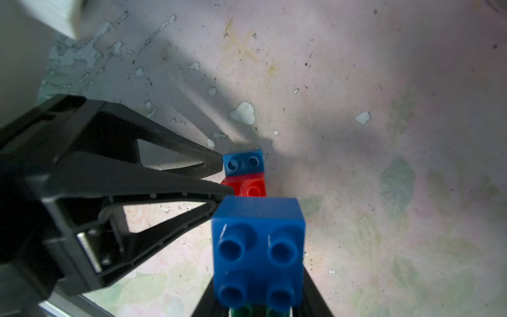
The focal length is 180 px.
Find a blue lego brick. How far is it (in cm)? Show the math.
Pixel: (242, 163)
Endpoints: (224, 165), (263, 160)
Apparent size = √((263 − 224)² + (165 − 160)²) = 39 px
True size ≈ 3.0 cm
Distance = focal length × true size ÷ apparent size = 180 × 3.0 ÷ 39 = 13.8 cm
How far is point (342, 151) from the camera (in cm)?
15.8
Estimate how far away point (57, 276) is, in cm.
7.6
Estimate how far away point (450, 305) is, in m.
0.177
